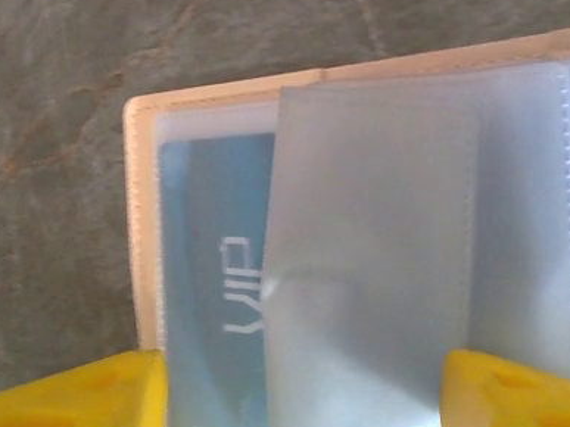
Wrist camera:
Question: Would you say the card located at (212, 255) sits to the right of the claw? Write 1 for yes and 0 for no.
Answer: 0

Question: Which way — right or left — should the gripper move to line up with the holder located at (140, 227)?
Answer: left

Question: fingertips short of the holder located at (140, 227) after moving the gripper 100 millimetres forward? Write 1 for yes and 0 for no.
Answer: 0

